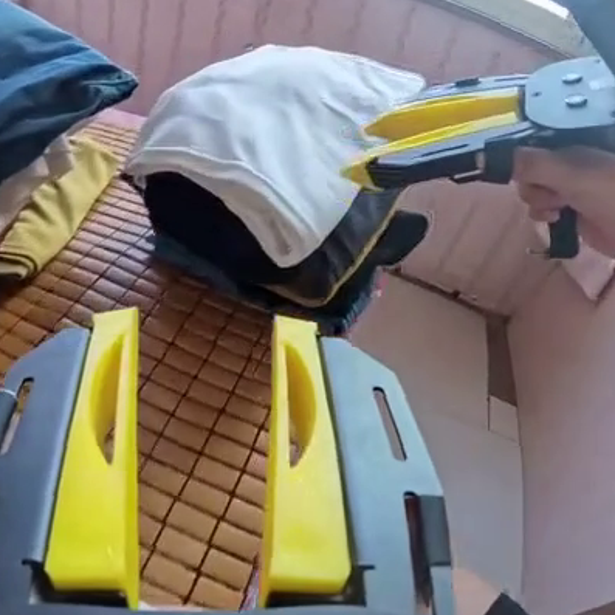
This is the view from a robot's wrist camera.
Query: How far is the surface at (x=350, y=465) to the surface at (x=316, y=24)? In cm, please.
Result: approximately 161.2cm
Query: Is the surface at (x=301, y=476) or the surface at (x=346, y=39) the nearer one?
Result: the surface at (x=301, y=476)
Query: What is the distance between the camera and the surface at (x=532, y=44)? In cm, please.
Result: approximately 125.8cm
